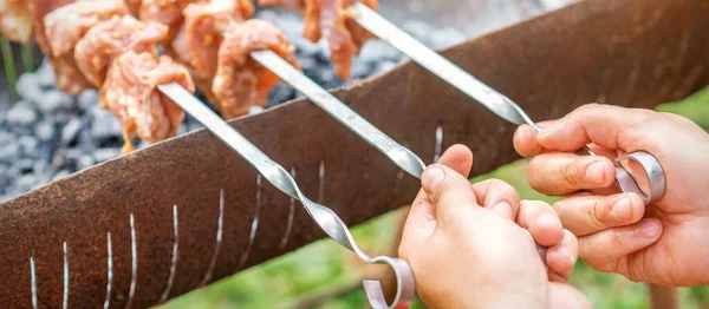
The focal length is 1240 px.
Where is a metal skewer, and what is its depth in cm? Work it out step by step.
Position in the image: (340, 112)
Opposite edges: (254, 51), (422, 171)
Size in pixels = √((422 - 254)² + (171 - 51)²) = 206 px
Actual size ≈ 14.7 cm
Depth = focal length · actual size / size in pixels = 1240 · 14.7 / 206 = 88.5 cm
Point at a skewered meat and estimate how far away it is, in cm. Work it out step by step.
Position in the image: (143, 96)
Opposite edges: (136, 53), (151, 140)
Size in pixels = √((151 - 136)² + (140 - 53)²) = 88 px
Actual size ≈ 7.1 cm
Depth = focal length · actual size / size in pixels = 1240 · 7.1 / 88 = 100.0 cm
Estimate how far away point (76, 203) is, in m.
0.84
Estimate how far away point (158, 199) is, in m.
0.88
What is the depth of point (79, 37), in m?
1.04
